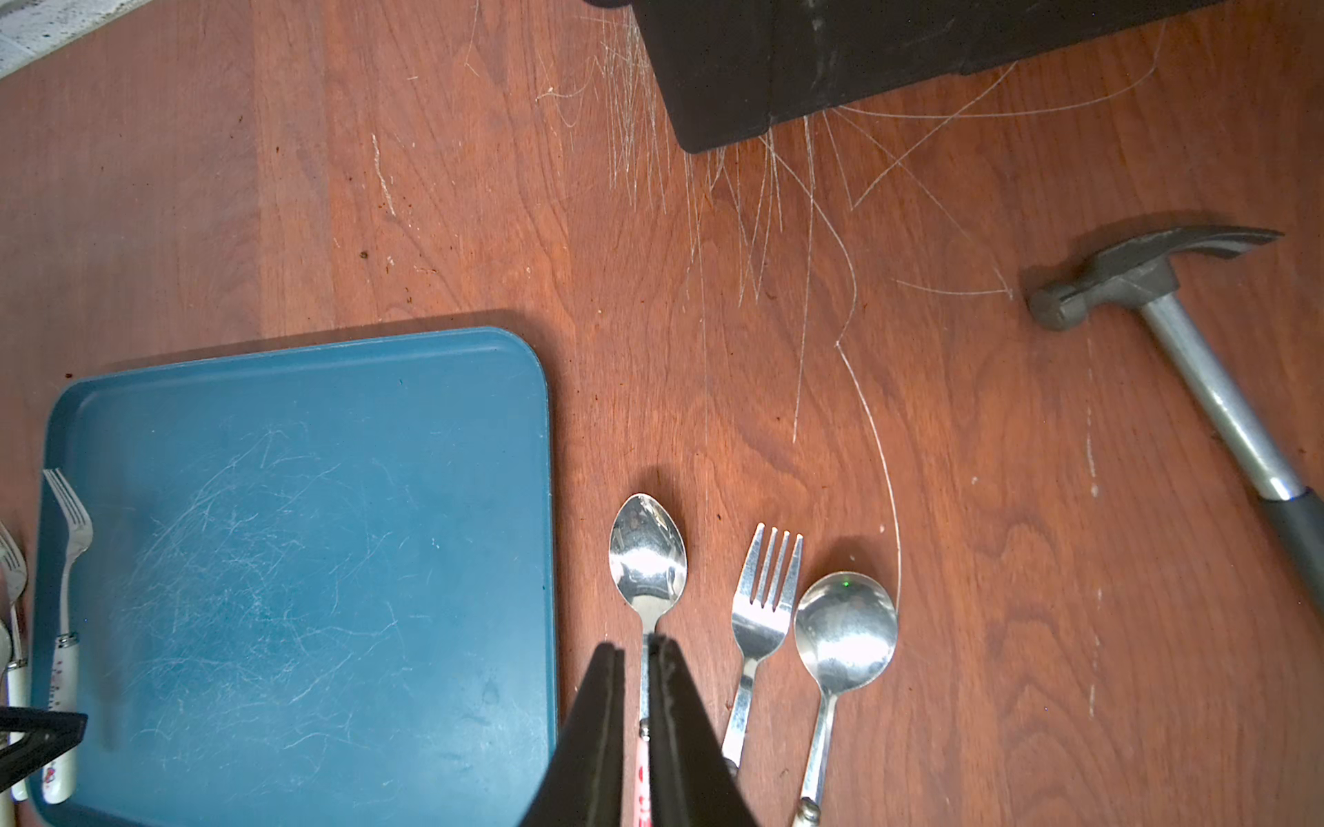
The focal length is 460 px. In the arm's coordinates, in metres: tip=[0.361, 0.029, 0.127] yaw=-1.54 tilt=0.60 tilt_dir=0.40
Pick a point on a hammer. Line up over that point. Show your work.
Hammer: at (1180, 335)
Spot straight below the gripper: (709, 556)
Offset right in the picture ~ 0.163 m
Offset up in the picture ~ 0.080 m
Picture right, in the arm's axes = (cos(yaw), sin(yaw)) = (cos(-1.54), sin(-1.54)) = (0.031, -1.000)
Picture up, in the arm's axes = (-sin(yaw), cos(yaw)) = (1.000, 0.031)
Move = offset right * picture right + offset up * picture up = 0.163 * (0.031, -1.000) + 0.080 * (1.000, 0.031) = (0.085, -0.161) m
Goal = tip + move = (0.361, 0.029) + (0.085, -0.161) = (0.446, -0.132) m
Length of the move = sqrt(0.085**2 + (-0.161)**2) = 0.182 m
Lined up before the move (within 0.02 m)? 0.182 >= 0.02, so no
